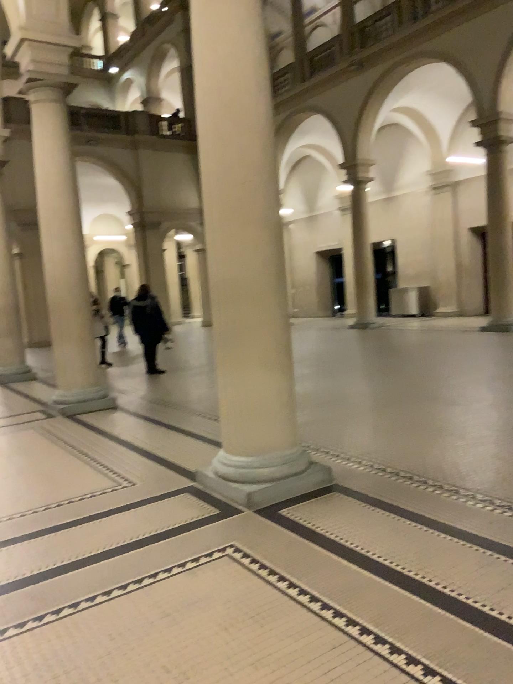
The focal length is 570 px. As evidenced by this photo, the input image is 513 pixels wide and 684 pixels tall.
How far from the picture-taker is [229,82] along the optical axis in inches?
145

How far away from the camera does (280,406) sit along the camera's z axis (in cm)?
392

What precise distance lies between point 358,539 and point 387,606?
0.65 m

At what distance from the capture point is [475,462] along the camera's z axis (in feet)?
13.6

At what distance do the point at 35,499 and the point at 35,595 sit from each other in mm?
1424

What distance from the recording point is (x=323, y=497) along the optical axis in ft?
12.5

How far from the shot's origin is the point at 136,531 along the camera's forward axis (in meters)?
3.43

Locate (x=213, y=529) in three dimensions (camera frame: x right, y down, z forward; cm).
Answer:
(-25, 116, 340)

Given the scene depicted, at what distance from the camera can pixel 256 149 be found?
12.3 feet

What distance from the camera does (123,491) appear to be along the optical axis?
13.7ft

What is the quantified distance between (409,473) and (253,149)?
8.23 feet

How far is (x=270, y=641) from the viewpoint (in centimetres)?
229

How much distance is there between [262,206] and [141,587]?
238 cm

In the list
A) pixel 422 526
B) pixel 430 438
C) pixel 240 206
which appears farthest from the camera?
pixel 430 438

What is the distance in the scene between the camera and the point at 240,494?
12.3 ft

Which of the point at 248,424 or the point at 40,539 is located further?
the point at 248,424

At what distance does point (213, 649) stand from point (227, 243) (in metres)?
2.37

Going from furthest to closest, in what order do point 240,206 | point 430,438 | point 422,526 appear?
point 430,438 → point 240,206 → point 422,526

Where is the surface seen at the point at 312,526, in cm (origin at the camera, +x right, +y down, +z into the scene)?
(34, 113, 334)

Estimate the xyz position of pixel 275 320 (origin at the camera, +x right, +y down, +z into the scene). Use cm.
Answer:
(13, -9, 385)

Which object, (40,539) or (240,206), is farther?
(240,206)

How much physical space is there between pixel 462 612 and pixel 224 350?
2096 millimetres

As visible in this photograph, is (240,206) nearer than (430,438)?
Yes
